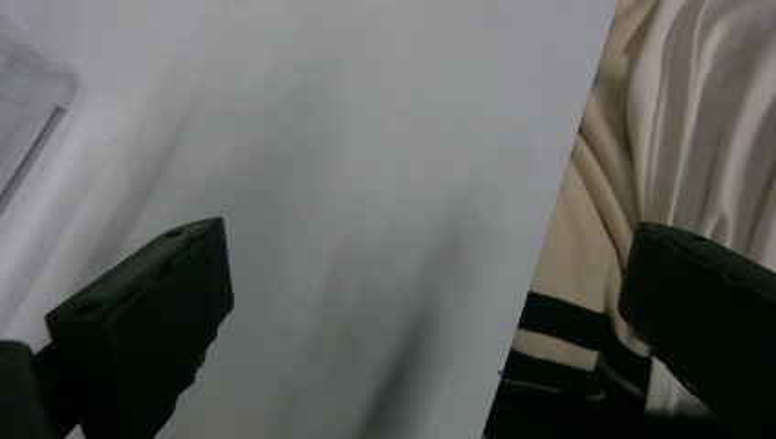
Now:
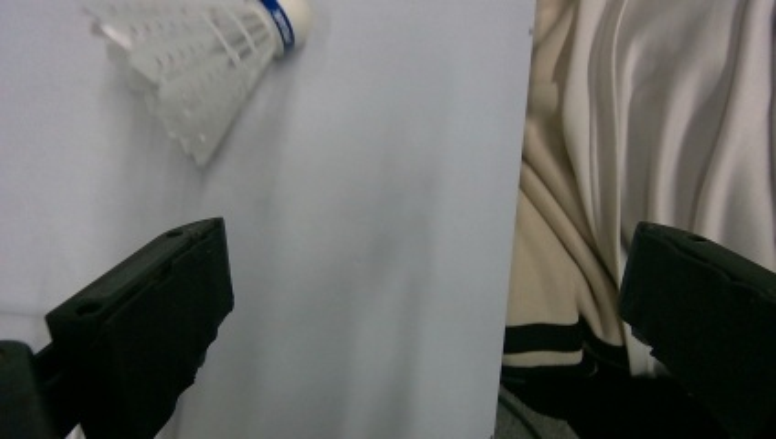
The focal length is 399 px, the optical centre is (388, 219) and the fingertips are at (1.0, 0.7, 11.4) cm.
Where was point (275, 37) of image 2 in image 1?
out of view
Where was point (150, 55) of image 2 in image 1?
out of view
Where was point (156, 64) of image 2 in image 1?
out of view
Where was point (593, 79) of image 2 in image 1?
[670, 51]
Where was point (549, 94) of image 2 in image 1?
[619, 64]
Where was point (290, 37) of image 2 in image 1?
out of view
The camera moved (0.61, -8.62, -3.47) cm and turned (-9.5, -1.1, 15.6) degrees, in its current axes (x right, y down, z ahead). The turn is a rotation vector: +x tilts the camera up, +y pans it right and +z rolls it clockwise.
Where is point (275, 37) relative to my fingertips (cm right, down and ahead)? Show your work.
Match in image 1: out of view, so can't triangulate
Depth by eye ≈ 16.3 cm
Right of the camera = (x - centre x) · depth / focal length = (275 - 388) · 16.3 / 399 = -4.6 cm
Down from the camera = (y - centre y) · depth / focal length = (37 - 219) · 16.3 / 399 = -7.4 cm
Offset = (right, down, depth) - fingertips = (-4.6, -7.4, 16.3) - (1.0, 0.7, 11.4) = (-5.6, -8.1, 4.9) cm
Between the fingers? no
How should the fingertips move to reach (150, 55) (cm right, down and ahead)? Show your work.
Match in image 1: out of view, so can't triangulate
Depth by eye ≈ 12.6 cm
Right of the camera = (x - centre x) · depth / focal length = (150 - 388) · 12.6 / 399 = -7.5 cm
Down from the camera = (y - centre y) · depth / focal length = (55 - 219) · 12.6 / 399 = -5.2 cm
Offset = (right, down, depth) - fingertips = (-7.5, -5.2, 12.6) - (1.0, 0.7, 11.4) = (-8.5, -5.9, 1.2) cm
Between the fingers? no
